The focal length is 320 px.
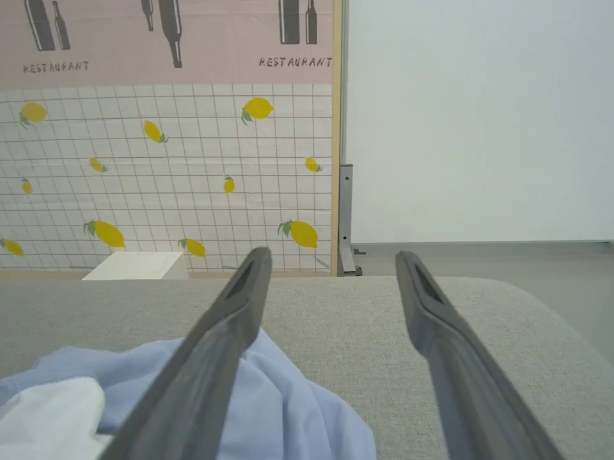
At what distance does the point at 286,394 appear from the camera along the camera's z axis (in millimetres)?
263

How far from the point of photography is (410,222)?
1102 mm

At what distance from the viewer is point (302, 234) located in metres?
0.935

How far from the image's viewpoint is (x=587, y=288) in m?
0.911

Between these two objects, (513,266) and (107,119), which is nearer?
(107,119)

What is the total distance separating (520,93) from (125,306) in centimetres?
112.5

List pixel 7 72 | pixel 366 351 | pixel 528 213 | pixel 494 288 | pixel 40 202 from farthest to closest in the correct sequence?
pixel 528 213 > pixel 40 202 > pixel 7 72 > pixel 494 288 > pixel 366 351

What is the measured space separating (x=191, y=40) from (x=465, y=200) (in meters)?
0.941

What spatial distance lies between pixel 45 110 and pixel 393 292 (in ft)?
3.180

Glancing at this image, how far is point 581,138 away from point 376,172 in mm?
664

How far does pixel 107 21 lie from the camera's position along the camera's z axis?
725mm

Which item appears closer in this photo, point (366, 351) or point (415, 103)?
point (366, 351)

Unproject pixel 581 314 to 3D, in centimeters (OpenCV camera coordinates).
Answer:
(75.8, 23.5, 81.6)

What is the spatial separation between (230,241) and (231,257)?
0.182ft

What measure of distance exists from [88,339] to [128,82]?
0.683 meters

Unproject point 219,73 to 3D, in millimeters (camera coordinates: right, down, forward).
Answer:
(-212, -379, 762)

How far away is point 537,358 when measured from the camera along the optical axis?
0.311m

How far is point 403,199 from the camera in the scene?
3.502ft

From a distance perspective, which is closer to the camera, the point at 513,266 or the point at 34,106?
the point at 34,106

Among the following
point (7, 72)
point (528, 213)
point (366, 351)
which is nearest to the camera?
point (366, 351)

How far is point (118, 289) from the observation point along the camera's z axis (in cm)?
44.0

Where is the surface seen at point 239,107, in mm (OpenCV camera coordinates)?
(-168, -309, 792)

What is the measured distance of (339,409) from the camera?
0.260m
